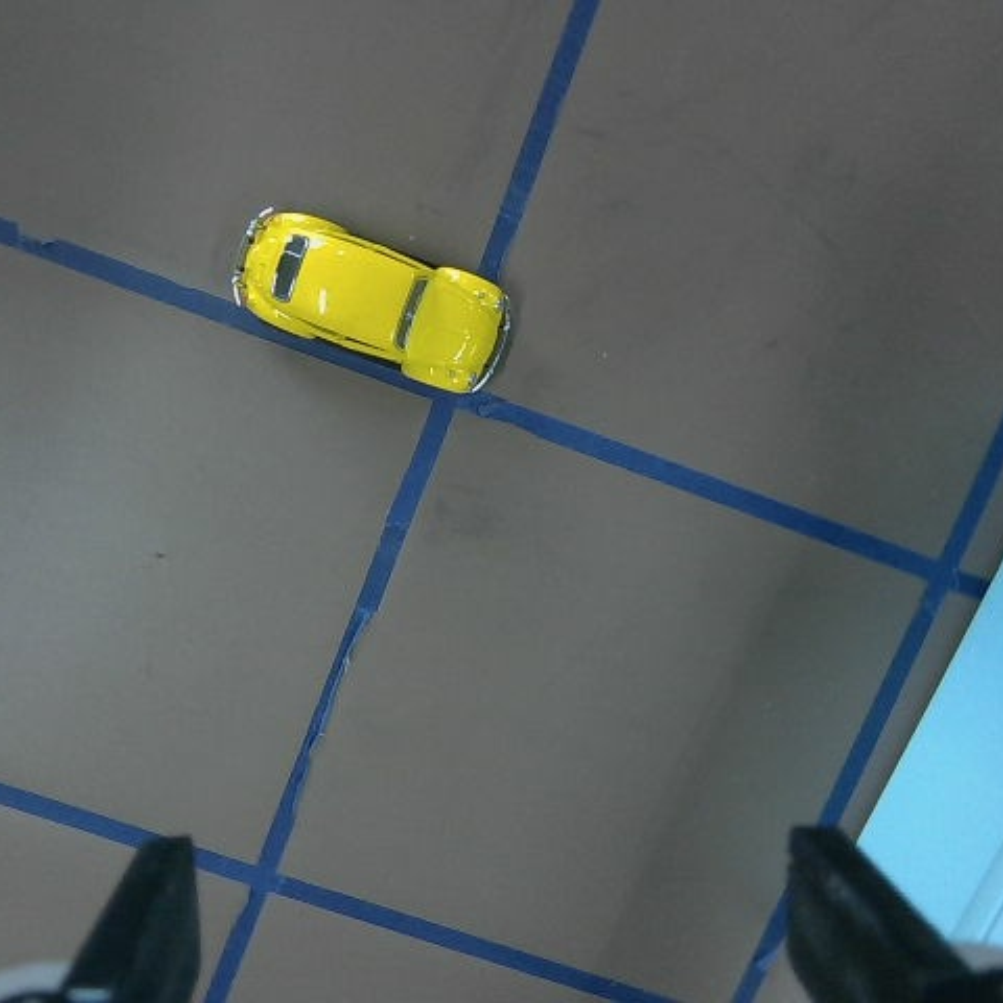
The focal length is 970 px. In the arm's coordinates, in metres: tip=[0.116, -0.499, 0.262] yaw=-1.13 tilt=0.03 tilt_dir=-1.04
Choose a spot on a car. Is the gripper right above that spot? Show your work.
Car: pixel (314, 281)
Where the gripper would land: (422, 566)
Offset right in the picture ≈ -0.040 m
Offset up in the picture ≈ 0.121 m
Picture right, in the arm's axes = (cos(yaw), sin(yaw)) = (cos(-1.13), sin(-1.13)) = (0.427, -0.904)
Picture up, in the arm's axes = (-sin(yaw), cos(yaw)) = (0.904, 0.427)
Move = offset right · picture right + offset up · picture up = -0.040 · (0.427, -0.904) + 0.121 · (0.904, 0.427) = (0.092, 0.088) m
Target = tip + move = (0.116, -0.499) + (0.092, 0.088) = (0.208, -0.411) m
Length of the move = √(0.092² + 0.088²) = 0.127 m
Lined up (within 0.02 m)? 0.127 ≥ 0.02, so no
